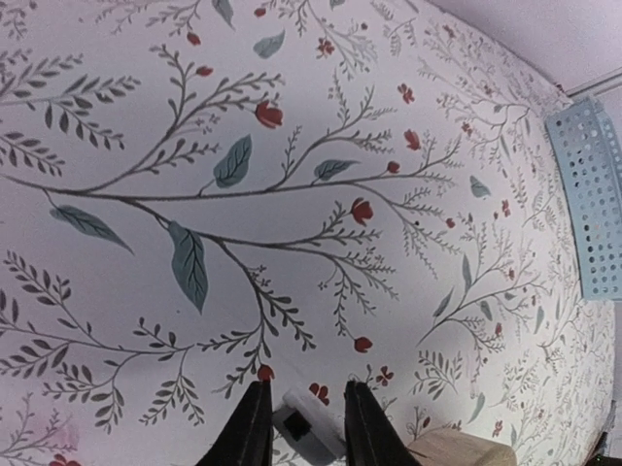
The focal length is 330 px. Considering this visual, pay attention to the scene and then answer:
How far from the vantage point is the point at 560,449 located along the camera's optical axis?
292 millimetres

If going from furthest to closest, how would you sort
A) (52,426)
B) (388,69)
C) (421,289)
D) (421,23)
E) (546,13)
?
(546,13) → (421,23) → (388,69) → (421,289) → (52,426)

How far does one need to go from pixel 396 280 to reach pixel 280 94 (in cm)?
12.6

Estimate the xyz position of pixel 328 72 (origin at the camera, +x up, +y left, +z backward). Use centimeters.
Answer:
(9.9, -1.3, -19.5)

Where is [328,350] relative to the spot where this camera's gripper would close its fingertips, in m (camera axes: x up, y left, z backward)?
(-0.011, -0.010, -0.068)

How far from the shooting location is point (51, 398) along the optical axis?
0.321 ft

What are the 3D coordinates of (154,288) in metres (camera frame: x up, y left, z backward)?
(-0.026, 0.065, -0.129)

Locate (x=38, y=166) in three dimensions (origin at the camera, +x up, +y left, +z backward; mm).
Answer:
(27, 119, -111)

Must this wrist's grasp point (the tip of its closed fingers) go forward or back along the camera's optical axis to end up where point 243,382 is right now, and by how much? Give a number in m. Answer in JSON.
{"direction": "forward", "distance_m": 0.046}

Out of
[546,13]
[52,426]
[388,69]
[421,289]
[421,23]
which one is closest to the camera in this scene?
[52,426]

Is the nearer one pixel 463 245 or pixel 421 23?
pixel 463 245

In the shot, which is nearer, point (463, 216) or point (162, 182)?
point (162, 182)

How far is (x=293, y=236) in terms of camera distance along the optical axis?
0.164 m

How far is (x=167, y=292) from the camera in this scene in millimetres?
131

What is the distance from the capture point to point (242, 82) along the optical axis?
165 mm

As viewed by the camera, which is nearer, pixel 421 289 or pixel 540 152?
pixel 421 289

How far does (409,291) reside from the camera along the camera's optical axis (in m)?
0.194

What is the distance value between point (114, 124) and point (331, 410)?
0.178 metres

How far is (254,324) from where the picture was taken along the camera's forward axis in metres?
0.147

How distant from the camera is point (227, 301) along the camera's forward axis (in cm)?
14.3

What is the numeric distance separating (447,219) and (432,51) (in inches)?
6.35

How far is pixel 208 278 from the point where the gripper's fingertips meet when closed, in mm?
71

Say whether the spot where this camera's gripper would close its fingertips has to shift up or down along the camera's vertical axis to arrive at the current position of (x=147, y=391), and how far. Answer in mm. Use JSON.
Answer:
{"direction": "down", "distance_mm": 18}

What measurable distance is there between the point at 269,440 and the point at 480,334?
0.651 ft

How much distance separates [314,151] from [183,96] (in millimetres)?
76

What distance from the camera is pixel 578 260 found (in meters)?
0.362

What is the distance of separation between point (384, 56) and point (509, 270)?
0.685 feet
